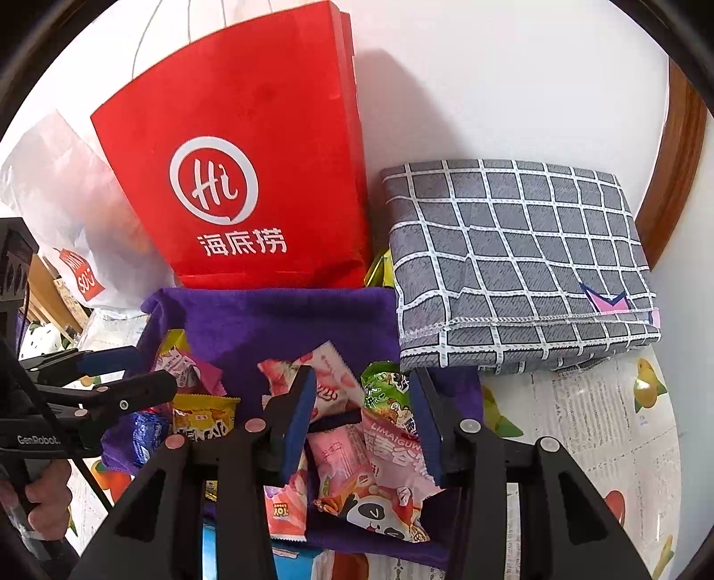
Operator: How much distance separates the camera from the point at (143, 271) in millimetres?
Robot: 256 mm.
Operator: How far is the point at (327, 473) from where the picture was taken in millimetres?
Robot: 159 mm.
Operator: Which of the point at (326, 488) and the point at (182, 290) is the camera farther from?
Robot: The point at (182, 290).
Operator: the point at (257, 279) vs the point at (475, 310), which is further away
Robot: The point at (257, 279).
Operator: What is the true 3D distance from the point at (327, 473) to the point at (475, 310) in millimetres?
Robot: 155 mm.
